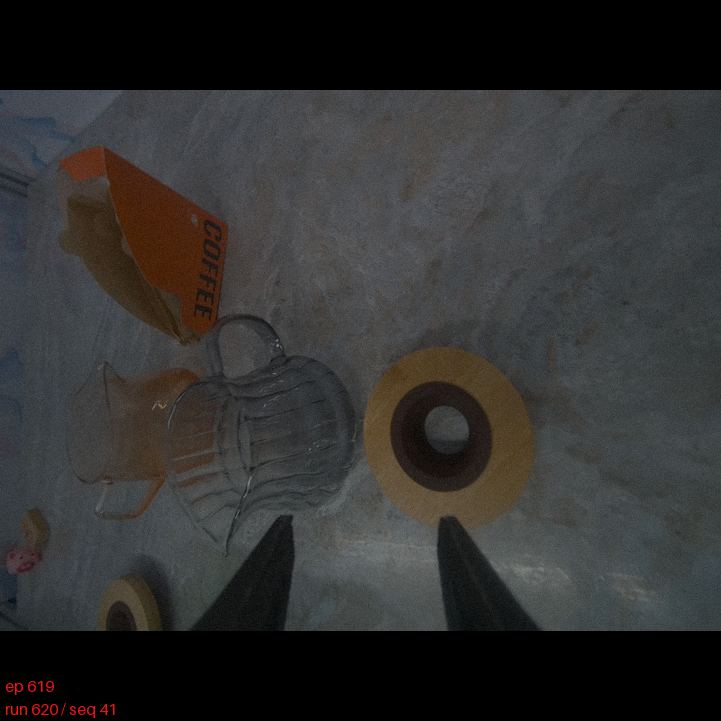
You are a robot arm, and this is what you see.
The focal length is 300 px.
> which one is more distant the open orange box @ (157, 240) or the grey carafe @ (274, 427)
The open orange box, it's more distant.
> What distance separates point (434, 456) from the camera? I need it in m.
0.200 m, roughly.
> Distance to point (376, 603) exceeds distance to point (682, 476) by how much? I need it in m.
Around 0.071 m deeper.
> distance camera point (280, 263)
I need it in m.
It's roughly 0.283 m from the lens.
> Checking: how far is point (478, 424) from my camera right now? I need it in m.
0.172 m, roughly.
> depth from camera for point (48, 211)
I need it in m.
0.544 m from the camera.
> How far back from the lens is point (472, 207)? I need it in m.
Roughly 0.205 m from the viewpoint.
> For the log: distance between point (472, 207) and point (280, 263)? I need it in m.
0.170 m or so.
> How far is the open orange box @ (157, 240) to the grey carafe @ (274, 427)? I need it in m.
~0.184 m
